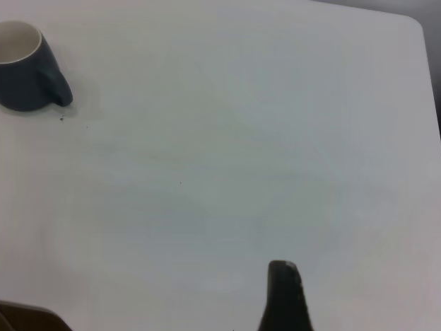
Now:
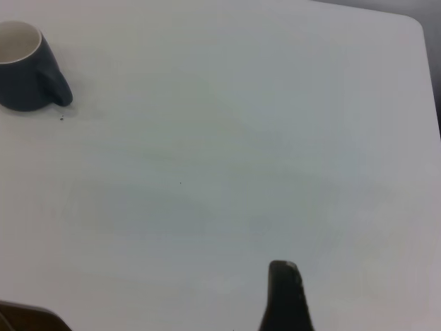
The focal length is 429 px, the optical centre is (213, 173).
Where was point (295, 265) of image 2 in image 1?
[294, 265]
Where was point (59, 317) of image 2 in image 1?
[59, 317]
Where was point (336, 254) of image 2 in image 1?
[335, 255]
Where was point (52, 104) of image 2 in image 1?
[52, 104]
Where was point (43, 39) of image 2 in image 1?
[43, 40]
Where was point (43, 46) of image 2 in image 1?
[43, 46]
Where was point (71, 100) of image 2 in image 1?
[71, 100]
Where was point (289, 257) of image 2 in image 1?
[289, 258]
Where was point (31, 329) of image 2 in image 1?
[31, 329]
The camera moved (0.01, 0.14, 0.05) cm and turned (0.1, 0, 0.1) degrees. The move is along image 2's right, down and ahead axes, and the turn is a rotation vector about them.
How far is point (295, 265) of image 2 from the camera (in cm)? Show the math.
In image 1: (294, 265)
Lens distortion: small
Corrected for the turn = (294, 265) rotated by (-0.1, 0, -0.1) degrees = (294, 266)
Disparity in x = 294 - 295 = -1 px, too small to triangulate
Depth ≈ 48.9 cm
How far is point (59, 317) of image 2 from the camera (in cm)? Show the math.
In image 1: (59, 317)
Lens distortion: small
Corrected for the turn = (59, 317) rotated by (-0.1, 0, -0.1) degrees = (59, 318)
Disparity in y = 318 - 317 = 1 px, too small to triangulate
Depth ≈ 44.6 cm
